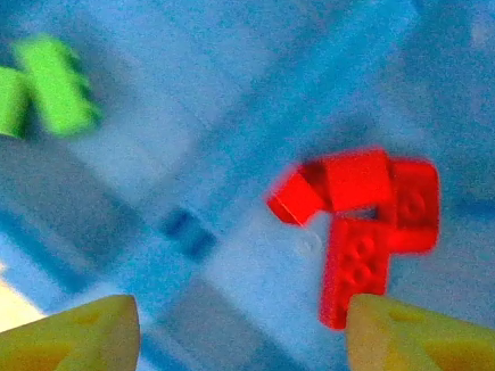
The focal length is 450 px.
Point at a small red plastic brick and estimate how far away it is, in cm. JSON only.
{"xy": [356, 261], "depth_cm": 26.3}
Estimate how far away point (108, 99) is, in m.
0.258
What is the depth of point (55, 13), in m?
0.255
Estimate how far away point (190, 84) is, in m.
0.270
